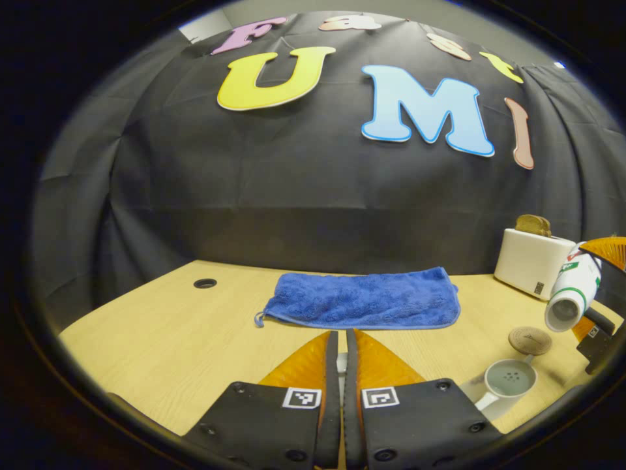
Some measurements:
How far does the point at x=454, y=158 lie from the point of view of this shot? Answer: 44 centimetres.
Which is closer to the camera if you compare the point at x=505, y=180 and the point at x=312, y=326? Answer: The point at x=312, y=326.
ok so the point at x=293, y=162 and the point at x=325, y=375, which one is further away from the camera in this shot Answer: The point at x=293, y=162.
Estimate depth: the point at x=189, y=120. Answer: 50 centimetres.
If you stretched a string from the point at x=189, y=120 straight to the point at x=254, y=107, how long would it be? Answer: 25 centimetres.
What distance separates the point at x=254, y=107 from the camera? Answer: 46 centimetres.
